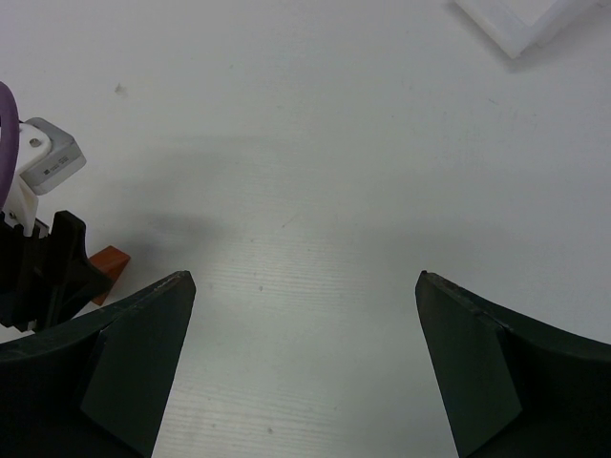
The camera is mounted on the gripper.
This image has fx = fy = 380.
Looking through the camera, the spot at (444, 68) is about 42.4 centimetres away.
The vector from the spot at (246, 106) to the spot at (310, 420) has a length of 33.8 centimetres.
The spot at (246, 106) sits 43.5 centimetres from the camera.
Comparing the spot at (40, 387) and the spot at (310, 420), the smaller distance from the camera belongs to the spot at (40, 387).
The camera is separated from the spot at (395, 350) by 35.2 centimetres.
